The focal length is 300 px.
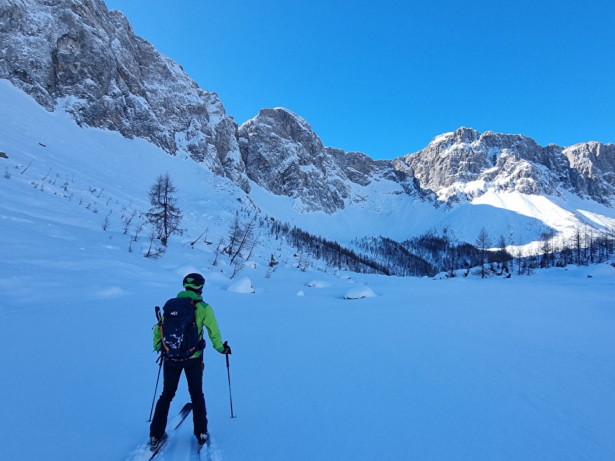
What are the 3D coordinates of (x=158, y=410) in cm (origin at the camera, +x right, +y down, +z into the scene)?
(-179, 224, 378)

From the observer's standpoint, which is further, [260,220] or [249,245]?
[260,220]

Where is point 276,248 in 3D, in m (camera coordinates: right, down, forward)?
(-4.95, 3.48, 51.71)

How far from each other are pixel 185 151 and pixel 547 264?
3616 inches

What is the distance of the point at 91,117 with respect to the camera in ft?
218

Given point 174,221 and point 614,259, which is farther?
point 614,259

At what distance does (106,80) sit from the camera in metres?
74.6

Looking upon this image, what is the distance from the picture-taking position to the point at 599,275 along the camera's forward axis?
3287cm

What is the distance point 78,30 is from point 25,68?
18.1 m

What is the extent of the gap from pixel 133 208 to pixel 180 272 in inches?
773

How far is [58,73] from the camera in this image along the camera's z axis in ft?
223

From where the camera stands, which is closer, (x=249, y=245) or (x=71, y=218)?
(x=71, y=218)

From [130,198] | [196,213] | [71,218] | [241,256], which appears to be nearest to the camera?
[71,218]

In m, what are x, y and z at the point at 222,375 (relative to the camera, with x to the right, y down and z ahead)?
(-1.69, 2.98, 6.15)

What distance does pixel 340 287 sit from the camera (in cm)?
2796

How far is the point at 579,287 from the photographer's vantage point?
2686 cm

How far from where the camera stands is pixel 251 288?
19.7 metres

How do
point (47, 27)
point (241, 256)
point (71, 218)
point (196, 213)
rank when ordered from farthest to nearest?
1. point (47, 27)
2. point (196, 213)
3. point (241, 256)
4. point (71, 218)

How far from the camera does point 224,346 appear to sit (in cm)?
440

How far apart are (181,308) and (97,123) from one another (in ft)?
252

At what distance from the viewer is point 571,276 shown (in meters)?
36.5

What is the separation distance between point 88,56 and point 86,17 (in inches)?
520

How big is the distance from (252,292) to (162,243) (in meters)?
10.1
